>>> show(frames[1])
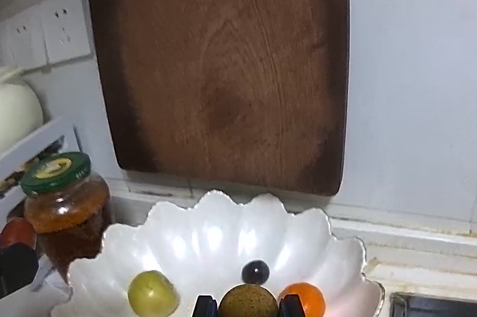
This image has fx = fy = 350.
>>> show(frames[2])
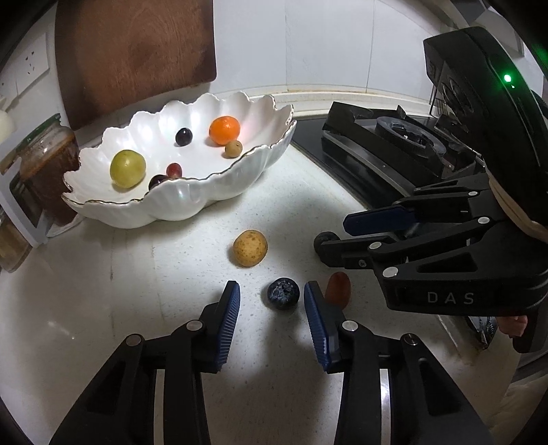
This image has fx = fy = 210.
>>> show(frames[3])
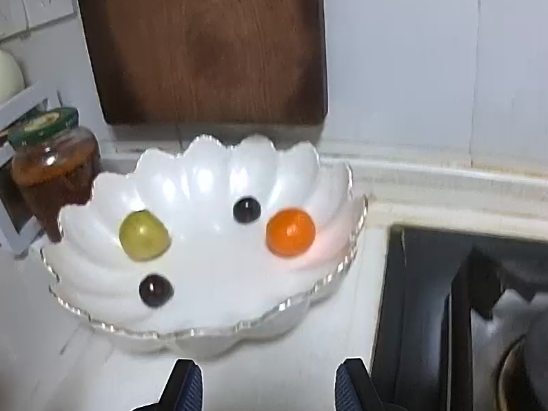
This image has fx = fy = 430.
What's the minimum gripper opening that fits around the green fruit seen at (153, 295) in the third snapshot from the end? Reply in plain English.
The green fruit seen at (153, 295) in the third snapshot from the end measures 50 mm across.
